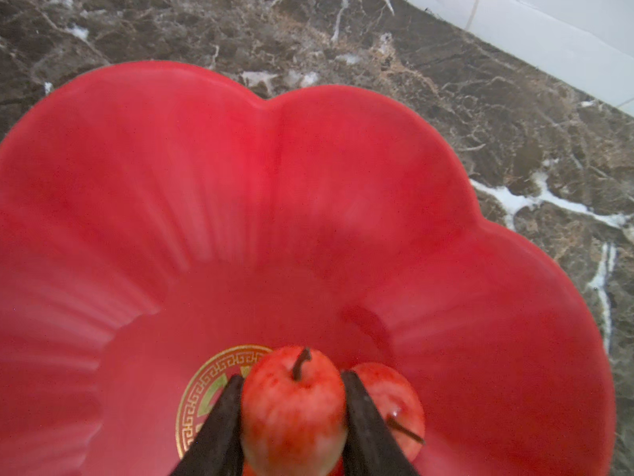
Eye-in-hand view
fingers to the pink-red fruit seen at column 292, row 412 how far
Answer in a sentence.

Measured at the fingertips, my distance to the pink-red fruit seen at column 292, row 412 is 0.9 inches.

